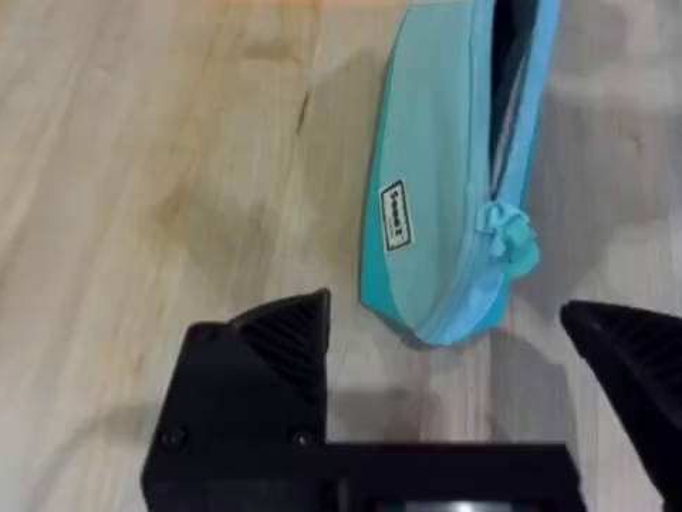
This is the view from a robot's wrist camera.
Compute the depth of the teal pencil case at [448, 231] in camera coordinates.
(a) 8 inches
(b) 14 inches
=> a
